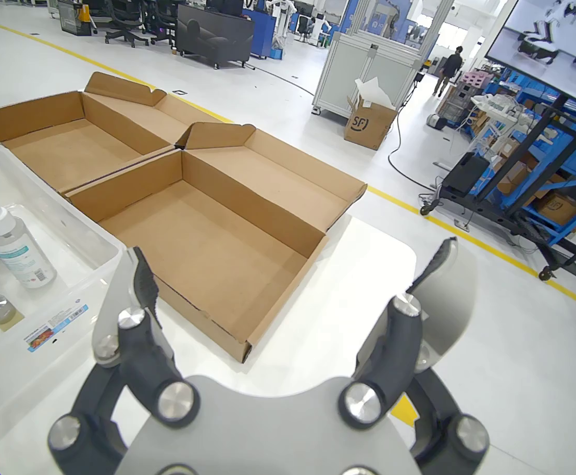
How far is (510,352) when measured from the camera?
113.7 cm

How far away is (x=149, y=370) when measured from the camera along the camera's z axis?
0.068 m

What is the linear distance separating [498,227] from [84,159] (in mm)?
2617

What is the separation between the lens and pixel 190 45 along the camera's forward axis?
116.12 inches

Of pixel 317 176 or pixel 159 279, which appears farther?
pixel 317 176

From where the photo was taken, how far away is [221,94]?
2439mm

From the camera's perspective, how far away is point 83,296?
239 millimetres

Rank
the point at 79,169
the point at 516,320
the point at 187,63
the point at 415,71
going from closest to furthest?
the point at 79,169 → the point at 516,320 → the point at 415,71 → the point at 187,63

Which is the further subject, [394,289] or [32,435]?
[394,289]

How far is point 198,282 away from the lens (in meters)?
0.361

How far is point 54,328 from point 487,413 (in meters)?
1.325

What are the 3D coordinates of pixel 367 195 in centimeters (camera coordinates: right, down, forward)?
(56.0, -30.4, 178.3)

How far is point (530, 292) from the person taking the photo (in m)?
1.504

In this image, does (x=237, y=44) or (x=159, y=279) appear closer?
(x=159, y=279)

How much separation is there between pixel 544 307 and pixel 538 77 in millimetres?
1420

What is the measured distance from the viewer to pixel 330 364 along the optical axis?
0.331 meters

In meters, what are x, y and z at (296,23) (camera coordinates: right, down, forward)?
(0.179, -5.008, 5.472)

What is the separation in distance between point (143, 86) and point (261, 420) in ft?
2.741

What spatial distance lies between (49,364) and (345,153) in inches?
89.18

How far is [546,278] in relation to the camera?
1630 millimetres

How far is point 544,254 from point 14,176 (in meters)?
2.789

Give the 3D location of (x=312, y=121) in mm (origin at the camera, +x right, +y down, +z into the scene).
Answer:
(240, -1213, 2546)

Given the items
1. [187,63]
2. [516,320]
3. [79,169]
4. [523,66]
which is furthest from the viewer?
[187,63]
